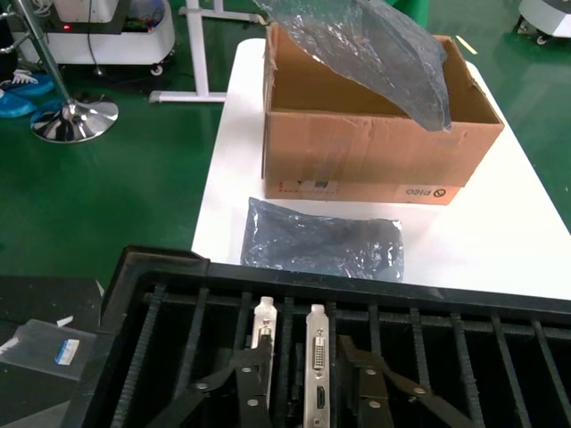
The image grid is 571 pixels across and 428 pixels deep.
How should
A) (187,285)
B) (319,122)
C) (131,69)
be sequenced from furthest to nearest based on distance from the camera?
1. (131,69)
2. (319,122)
3. (187,285)

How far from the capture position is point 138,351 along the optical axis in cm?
28.6

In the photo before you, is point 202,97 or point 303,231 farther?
point 202,97

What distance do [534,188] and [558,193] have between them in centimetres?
137.2

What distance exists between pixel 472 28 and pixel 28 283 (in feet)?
10.597

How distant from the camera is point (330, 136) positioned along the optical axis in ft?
1.507

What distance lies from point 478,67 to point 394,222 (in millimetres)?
2389

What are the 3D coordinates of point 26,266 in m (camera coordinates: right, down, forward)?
(-0.915, 0.175, 1.211)

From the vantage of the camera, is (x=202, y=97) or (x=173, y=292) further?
(x=202, y=97)

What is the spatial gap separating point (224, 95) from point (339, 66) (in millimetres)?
1674

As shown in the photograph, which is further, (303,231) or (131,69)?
(131,69)

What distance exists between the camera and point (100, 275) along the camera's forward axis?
3.974 ft

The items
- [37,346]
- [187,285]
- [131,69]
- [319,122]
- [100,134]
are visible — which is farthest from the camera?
[131,69]

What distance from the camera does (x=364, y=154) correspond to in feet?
1.593

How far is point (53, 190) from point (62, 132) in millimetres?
338

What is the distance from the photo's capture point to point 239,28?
92.51 inches

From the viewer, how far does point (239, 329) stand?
0.999 ft

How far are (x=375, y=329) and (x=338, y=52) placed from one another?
0.780ft

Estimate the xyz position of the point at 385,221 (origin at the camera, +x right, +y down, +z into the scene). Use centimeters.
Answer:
(14.7, 0.8, 52.1)

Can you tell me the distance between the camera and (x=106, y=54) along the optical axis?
5.627 ft

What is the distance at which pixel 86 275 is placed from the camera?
1.203m

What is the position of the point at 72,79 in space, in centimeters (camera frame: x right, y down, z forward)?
(-114.6, -72.9, 184.6)

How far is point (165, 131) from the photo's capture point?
5.462ft
